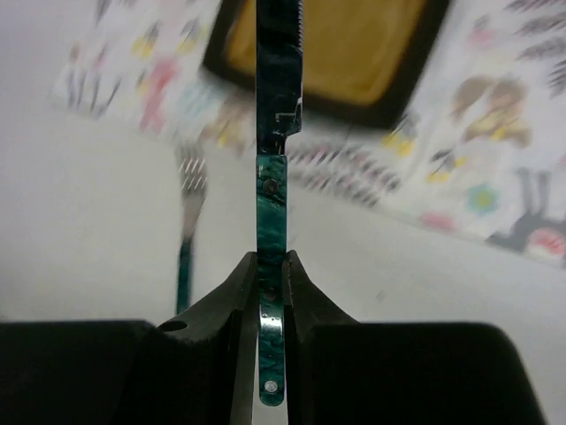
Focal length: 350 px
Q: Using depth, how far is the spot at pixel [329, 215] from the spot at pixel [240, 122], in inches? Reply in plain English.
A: Somewhere around 4.9 inches.
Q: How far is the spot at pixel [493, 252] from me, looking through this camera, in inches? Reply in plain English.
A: Estimated at 11.1 inches.
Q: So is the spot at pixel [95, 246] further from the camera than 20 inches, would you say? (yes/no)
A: No
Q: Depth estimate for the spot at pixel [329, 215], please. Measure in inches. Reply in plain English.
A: Depth: 12.4 inches.
